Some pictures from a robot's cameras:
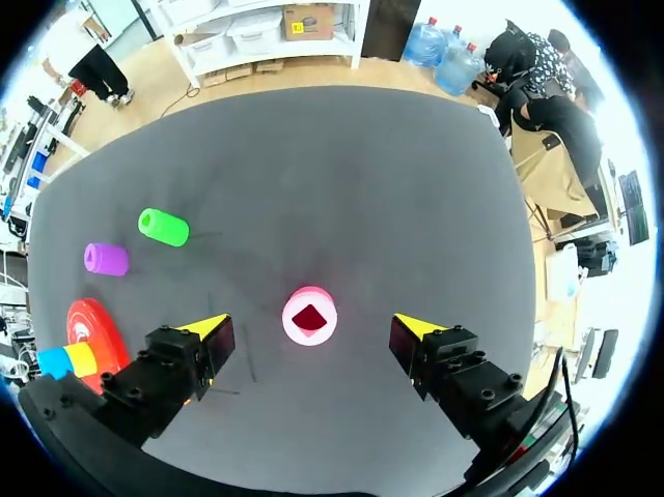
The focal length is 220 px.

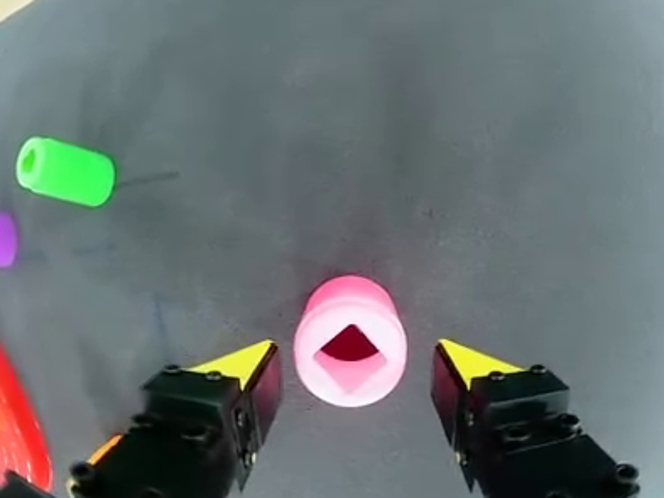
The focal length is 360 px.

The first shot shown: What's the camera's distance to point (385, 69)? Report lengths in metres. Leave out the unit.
1.076
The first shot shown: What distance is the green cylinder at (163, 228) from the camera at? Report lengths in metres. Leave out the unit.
0.157
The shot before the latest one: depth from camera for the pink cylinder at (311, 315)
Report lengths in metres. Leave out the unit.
0.130
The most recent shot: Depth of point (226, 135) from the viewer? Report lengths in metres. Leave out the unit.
0.161
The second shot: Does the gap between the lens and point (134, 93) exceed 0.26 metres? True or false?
False
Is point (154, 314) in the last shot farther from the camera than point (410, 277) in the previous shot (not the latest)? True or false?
False
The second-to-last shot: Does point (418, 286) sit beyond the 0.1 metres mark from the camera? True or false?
True
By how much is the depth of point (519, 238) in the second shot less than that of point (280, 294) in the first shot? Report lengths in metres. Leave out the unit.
0.034
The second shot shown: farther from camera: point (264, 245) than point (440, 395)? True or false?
True
